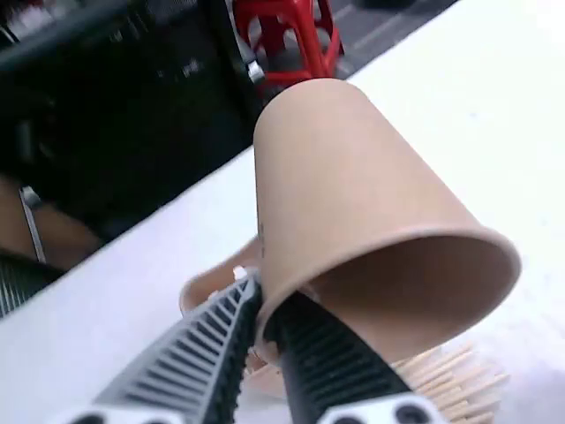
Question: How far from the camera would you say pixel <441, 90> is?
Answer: About 48.5 centimeters.

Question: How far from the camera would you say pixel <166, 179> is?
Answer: About 80.2 centimeters.

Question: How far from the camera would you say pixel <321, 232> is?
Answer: About 10.5 centimeters.

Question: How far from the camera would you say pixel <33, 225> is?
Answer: About 115.1 centimeters.

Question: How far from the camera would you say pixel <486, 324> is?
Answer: About 34.2 centimeters.

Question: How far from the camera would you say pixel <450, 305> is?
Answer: About 14.7 centimeters.

